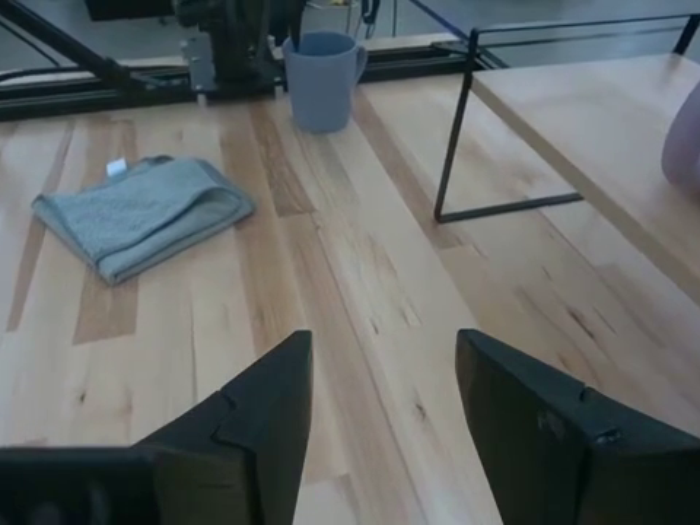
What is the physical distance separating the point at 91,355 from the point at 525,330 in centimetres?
33.4

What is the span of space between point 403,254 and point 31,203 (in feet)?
1.262

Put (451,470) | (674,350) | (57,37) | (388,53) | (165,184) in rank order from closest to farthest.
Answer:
(451,470) → (674,350) → (165,184) → (57,37) → (388,53)

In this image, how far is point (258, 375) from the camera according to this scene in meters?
0.081

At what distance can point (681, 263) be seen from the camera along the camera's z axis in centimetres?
22.2

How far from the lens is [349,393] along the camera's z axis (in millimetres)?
333

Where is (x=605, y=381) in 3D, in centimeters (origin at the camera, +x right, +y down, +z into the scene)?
(18.5, 8.6, 34.6)

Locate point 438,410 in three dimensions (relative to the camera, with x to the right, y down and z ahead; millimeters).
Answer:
(60, 101, 325)

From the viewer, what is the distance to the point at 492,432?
0.283 feet

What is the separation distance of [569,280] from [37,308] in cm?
45.0

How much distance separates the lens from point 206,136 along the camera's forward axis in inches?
23.14

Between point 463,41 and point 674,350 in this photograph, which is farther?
point 463,41

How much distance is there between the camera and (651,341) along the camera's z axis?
1.222 feet

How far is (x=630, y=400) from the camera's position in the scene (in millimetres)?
335

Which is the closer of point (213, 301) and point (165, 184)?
point (213, 301)

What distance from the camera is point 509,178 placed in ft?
1.752

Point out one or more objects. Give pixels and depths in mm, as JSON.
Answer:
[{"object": "grey-blue folded cloth", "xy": [142, 212], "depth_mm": 454}]

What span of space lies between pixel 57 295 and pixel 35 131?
0.318 m
